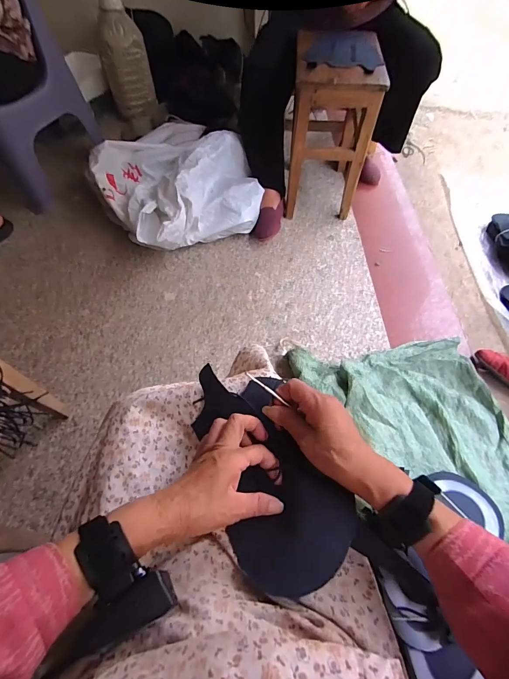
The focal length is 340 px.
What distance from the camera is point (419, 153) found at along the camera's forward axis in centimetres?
144.5

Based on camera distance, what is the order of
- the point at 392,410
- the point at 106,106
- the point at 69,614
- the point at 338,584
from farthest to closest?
the point at 106,106
the point at 392,410
the point at 338,584
the point at 69,614

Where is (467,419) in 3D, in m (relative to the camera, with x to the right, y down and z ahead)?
(0.524, 0.196, 0.833)

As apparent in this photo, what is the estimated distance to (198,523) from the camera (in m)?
0.300

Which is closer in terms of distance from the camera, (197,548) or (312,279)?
(197,548)

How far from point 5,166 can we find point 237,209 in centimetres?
76.0

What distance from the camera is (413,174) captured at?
1347 mm

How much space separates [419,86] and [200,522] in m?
1.297

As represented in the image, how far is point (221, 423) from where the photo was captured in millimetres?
380

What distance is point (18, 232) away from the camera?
113.2cm

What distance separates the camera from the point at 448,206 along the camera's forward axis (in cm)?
127.2

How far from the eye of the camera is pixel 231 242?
1.134 meters

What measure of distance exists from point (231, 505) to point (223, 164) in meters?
1.064

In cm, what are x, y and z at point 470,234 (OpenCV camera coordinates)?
(77.4, -37.6, 121.4)

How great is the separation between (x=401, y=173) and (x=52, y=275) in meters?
1.338

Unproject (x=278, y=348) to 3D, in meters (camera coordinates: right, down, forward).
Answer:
(0.066, 0.024, 0.925)

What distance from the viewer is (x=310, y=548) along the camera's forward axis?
31.9 cm

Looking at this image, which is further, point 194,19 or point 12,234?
point 194,19

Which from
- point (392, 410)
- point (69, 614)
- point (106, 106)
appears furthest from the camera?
point (106, 106)

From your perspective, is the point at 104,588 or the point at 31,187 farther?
the point at 31,187

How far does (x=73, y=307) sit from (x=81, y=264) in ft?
0.535

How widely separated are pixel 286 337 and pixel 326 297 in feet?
0.619

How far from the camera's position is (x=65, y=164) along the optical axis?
1.337 metres
